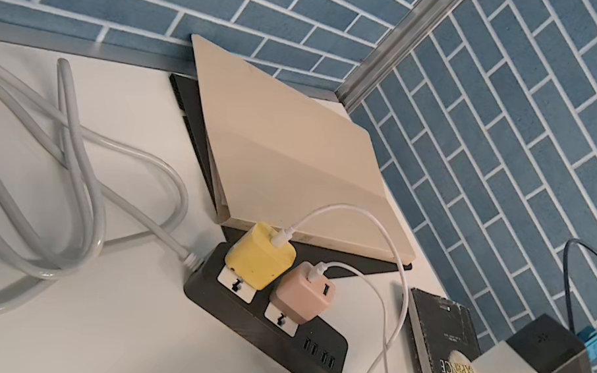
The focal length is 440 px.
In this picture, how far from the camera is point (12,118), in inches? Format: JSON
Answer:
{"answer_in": 16.0}
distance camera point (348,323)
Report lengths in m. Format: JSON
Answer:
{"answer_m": 0.499}
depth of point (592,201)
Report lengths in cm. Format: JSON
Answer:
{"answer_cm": 58.9}
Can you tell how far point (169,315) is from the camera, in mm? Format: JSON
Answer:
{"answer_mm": 380}
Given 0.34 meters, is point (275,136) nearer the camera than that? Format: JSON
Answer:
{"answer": false}
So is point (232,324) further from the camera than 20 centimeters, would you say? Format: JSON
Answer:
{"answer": true}
